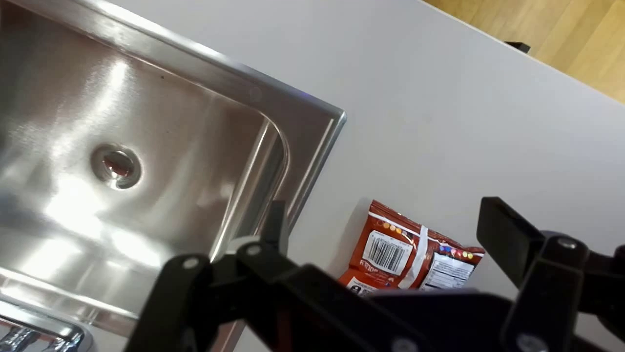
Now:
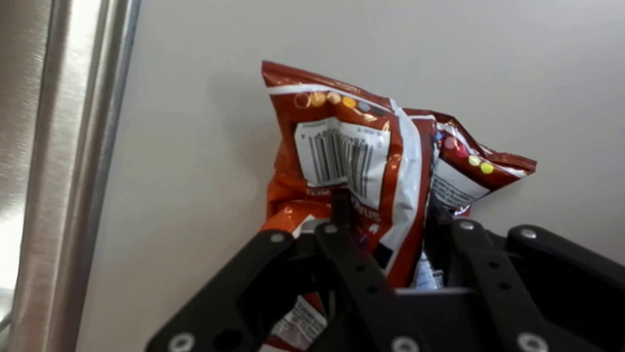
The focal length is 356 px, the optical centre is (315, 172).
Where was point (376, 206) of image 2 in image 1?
[407, 288]
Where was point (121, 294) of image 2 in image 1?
hidden
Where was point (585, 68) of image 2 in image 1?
hidden
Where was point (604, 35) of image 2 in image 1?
[527, 215]
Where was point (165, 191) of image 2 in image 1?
[307, 256]
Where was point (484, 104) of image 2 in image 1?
[464, 238]
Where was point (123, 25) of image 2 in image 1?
[306, 190]
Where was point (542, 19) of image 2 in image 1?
hidden
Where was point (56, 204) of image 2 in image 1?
hidden
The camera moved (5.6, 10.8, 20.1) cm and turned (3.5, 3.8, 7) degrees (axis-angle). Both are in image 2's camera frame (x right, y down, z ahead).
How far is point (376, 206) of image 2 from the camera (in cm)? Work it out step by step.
Match in image 1: (407, 288)
Lens distortion: small
With the camera's turn undone = (407, 288) rotated by (-3.5, -3.8, -7) degrees = (399, 300)
Shift in y = 300 - 206 = 94 px
Pixels from centre = 300 - 172 = 128 px
Depth = (focal length · move down - pixels from centre · move ahead) / shift = (356 · 10.8 - 128 · 20.1) / 94 = (3844.8 - 2572.8) / 94 = 1272 / 94 = 13.5 cm
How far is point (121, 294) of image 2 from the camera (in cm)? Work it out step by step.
Match in image 1: hidden, so can't triangulate
Depth ≈ 20.0 cm
